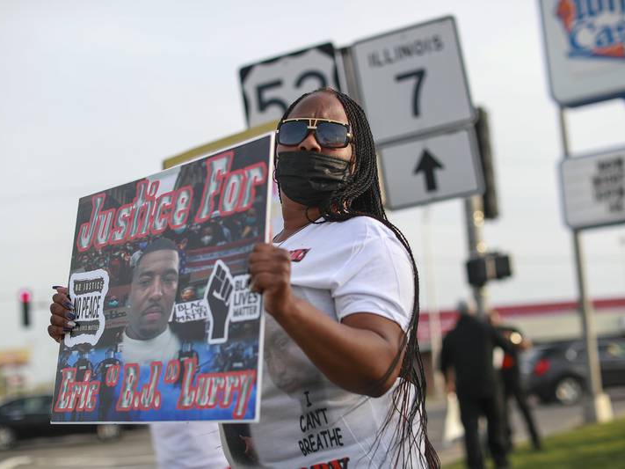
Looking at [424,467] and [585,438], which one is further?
[585,438]

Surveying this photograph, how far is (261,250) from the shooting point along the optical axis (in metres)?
1.67

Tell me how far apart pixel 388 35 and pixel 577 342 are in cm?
1872

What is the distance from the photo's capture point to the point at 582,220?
10.9 metres

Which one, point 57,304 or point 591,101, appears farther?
point 591,101

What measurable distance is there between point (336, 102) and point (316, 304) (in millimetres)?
575

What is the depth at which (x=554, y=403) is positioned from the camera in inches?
865

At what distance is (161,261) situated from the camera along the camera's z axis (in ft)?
6.53

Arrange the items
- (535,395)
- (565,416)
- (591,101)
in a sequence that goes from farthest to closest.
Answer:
(535,395), (565,416), (591,101)

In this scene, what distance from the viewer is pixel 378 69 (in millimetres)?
5690

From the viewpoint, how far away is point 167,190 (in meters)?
2.07

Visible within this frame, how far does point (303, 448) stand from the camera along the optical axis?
191 centimetres

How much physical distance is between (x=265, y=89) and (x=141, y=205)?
12.9 feet

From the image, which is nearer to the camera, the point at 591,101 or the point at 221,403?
the point at 221,403

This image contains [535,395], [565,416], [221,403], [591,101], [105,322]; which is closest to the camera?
[221,403]

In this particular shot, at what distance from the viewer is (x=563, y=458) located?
969 centimetres

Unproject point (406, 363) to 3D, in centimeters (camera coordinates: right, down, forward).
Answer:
(21, 29, 194)

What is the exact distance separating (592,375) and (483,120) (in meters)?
7.99

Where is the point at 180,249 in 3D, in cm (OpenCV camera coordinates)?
(-30, 3, 195)

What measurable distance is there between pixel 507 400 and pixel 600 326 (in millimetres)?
34585

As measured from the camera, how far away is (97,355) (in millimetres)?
2092

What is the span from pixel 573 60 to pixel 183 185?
9.44 m

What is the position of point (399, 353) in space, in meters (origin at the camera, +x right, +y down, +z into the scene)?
(0.18, 0.24, 1.78)
